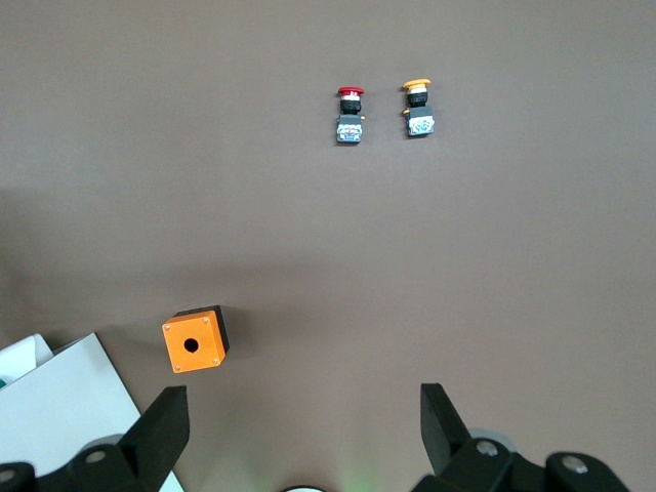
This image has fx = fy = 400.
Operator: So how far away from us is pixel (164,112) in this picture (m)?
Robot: 0.596
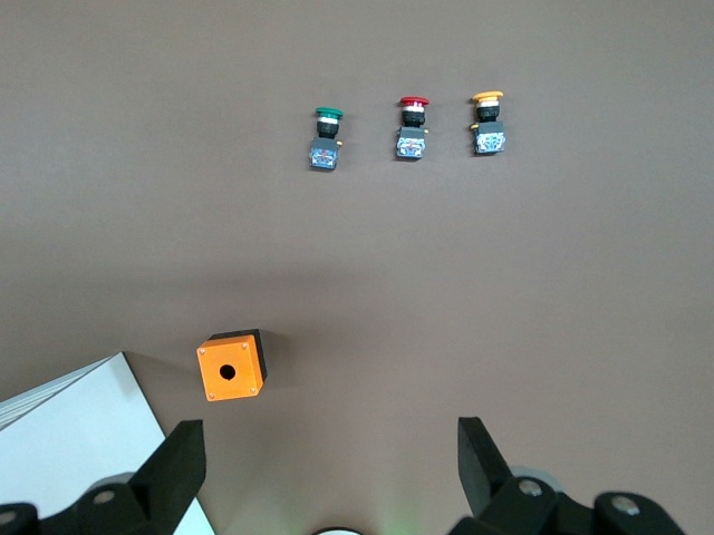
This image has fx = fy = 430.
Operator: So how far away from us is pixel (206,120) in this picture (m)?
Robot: 0.592
